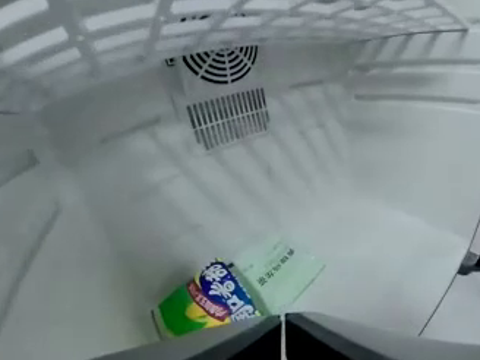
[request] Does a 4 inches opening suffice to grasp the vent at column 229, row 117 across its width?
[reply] yes
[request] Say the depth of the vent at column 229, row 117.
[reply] approx. 7.7 inches
